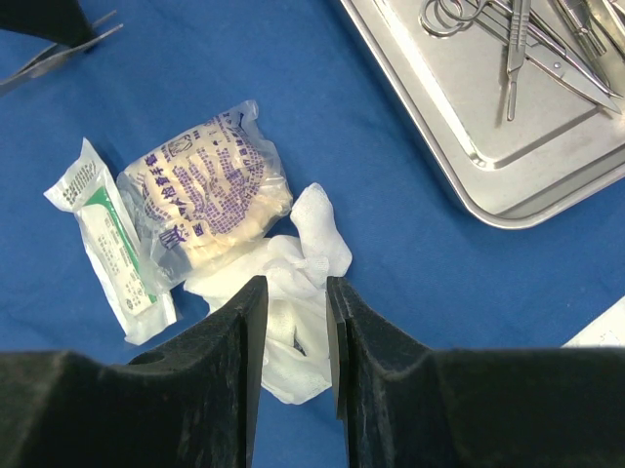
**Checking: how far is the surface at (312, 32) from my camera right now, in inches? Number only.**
9.7

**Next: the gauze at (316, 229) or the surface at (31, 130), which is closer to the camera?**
gauze at (316, 229)

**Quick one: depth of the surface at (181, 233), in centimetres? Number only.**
21.3

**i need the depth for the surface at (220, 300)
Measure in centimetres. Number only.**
21.8

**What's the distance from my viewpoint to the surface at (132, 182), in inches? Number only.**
9.1

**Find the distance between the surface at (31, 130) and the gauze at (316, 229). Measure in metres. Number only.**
0.213

